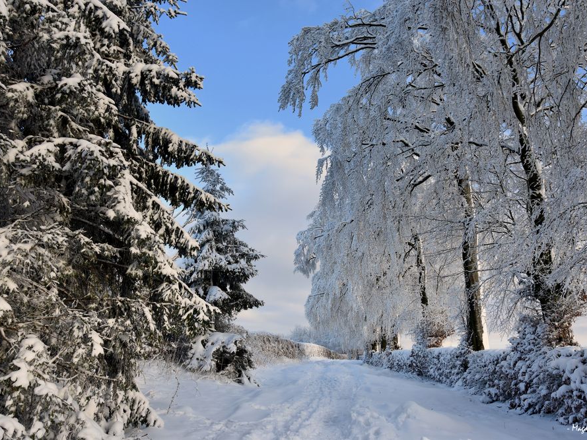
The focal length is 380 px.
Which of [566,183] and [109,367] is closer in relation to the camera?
[566,183]

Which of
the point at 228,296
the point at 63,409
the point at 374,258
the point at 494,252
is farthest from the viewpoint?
the point at 228,296

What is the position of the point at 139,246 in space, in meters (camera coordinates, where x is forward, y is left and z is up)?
(5.32, 2.18, -0.37)

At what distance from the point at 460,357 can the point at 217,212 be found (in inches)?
345

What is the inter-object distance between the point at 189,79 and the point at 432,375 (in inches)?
469

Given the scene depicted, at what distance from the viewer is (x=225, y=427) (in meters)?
6.20

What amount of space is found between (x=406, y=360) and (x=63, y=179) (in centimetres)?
1445

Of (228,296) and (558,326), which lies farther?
(228,296)

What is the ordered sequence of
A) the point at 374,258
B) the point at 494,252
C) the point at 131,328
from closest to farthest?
the point at 131,328
the point at 494,252
the point at 374,258

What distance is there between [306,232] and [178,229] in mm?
17545

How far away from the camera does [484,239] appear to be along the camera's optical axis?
943 centimetres

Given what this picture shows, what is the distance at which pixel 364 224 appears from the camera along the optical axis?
8.22 m

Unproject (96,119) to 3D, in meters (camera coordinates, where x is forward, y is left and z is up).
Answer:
(6.01, 3.16, 1.61)

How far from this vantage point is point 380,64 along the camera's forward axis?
634 centimetres

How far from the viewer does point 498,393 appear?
8.01 meters

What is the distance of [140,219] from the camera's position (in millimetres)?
5128

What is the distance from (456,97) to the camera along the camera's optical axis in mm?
4884

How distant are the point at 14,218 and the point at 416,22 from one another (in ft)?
19.6

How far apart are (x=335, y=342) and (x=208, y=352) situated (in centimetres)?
3682

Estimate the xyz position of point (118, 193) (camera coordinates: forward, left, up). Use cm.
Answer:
(504, 235, 35)

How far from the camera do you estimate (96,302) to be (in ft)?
17.6

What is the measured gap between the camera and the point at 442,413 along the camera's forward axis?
6971 mm

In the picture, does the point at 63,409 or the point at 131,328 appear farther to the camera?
the point at 131,328
